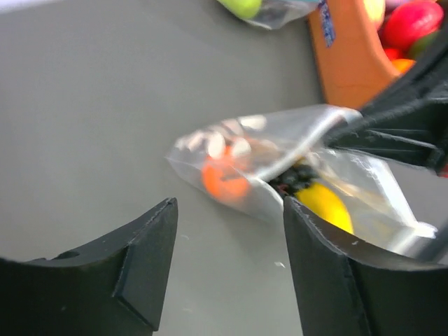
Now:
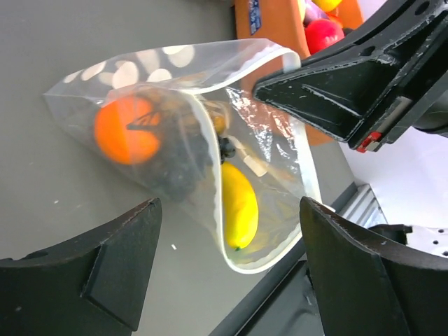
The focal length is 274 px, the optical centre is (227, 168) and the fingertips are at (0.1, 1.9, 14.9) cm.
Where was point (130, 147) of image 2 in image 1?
[227, 191]
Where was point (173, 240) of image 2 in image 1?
[279, 258]
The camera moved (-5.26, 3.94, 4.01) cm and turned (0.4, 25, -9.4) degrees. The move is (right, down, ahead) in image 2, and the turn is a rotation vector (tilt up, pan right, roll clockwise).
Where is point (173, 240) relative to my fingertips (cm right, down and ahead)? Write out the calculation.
Match in image 1: (279, 258)
Lens distortion: small
Corrected for the turn = (279, 258) rotated by (-0.4, -25, 9.4) degrees = (142, 260)
Shift in x = 142 - 173 = -31 px
Pixels from centre = 142 - 227 = -85 px
Depth = (focal length * move right - pixels from centre * move ahead) / shift = (274 * (-5.26) - (-85) * 4.01) / (-31) = (-1441.24 - (-340.85)) / (-31) = -1100.39 / (-31) = 35.5 cm
Right of the camera = (x - centre x) * depth / focal length = (173 - 227) * 35.5 / 274 = -7.0 cm
Down from the camera = (y - centre y) * depth / focal length = (240 - 168) * 35.5 / 274 = 9.3 cm
From the fingertips = (right, down, depth) - fingertips = (-7.0, 9.3, 35.5) - (0.1, 1.9, 14.9) = (-7.1, 7.4, 20.6) cm
Between the fingers? no
